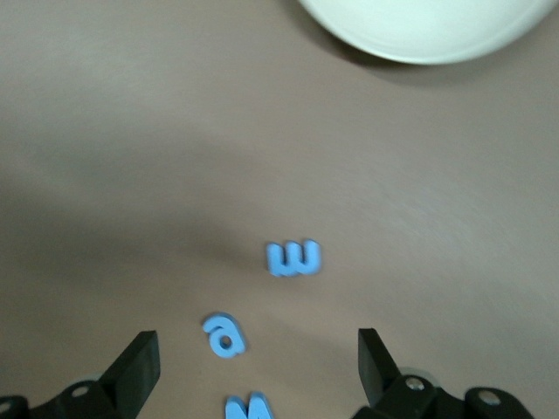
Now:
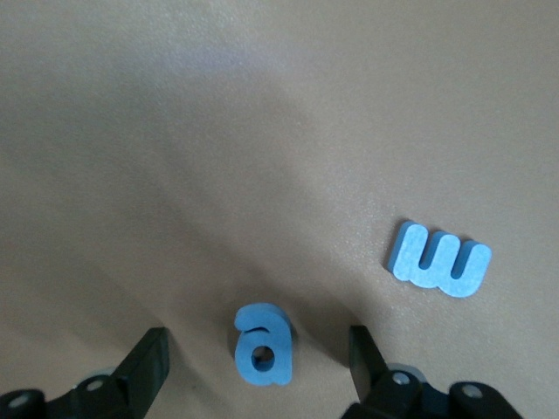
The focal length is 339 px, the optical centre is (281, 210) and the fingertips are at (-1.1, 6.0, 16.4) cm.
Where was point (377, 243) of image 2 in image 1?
[260, 260]
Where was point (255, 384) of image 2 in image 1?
[229, 358]
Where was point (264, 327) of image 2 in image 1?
[220, 326]
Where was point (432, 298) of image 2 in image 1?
[298, 280]
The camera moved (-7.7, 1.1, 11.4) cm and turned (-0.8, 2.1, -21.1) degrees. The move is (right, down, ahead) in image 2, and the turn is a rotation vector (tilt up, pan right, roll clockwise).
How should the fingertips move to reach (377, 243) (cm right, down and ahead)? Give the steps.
Match in image 1: (260, 260)
Lens distortion: small
Without the rotation = (260, 260) rotated by (0.8, -2.1, 21.1) degrees = (232, 242)
Parallax in x = 232 − 377 = -145 px
Pixels from centre = 232 − 281 = -49 px
Depth = (focal length × move right − pixels from centre × move ahead) / parallax = (339 × (-7.7) − (-49) × 11.4) / (-145) = (-2610.3 − (-558.6)) / (-145) = -2051.7 / (-145) = 14.1 cm
Right of the camera = (x − centre x) × depth / focal length = (377 − 281) × 14.1 / 339 = 4.0 cm
Down from the camera = (y − centre y) × depth / focal length = (243 − 210) × 14.1 / 339 = 1.4 cm
From the fingertips = (right, down, depth) − fingertips = (4.0, 1.4, 14.1) − (-1.1, 6.0, 16.4) = (5.1, -4.6, -2.3) cm
Between the fingers? no
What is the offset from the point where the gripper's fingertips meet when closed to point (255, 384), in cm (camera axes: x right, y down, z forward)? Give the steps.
Match in image 1: (229, 358)
Lens distortion: small
Without the rotation = (229, 358) rotated by (0.8, -2.1, 21.1) degrees = (168, 323)
Parallax in x = 168 − 255 = -87 px
Pixels from centre = 168 − 281 = -113 px
Depth = (focal length × move right − pixels from centre × move ahead) / parallax = (339 × (-7.7) − (-113) × 11.4) / (-87) = (-2610.3 − (-1288.2)) / (-87) = -1322.1 / (-87) = 15.2 cm
Right of the camera = (x − centre x) × depth / focal length = (255 − 281) × 15.2 / 339 = -1.2 cm
Down from the camera = (y − centre y) × depth / focal length = (384 − 210) × 15.2 / 339 = 7.8 cm
From the fingertips = (right, down, depth) − fingertips = (-1.2, 7.8, 15.2) − (-1.1, 6.0, 16.4) = (-0.1, 1.8, -1.2) cm
Between the fingers? maybe
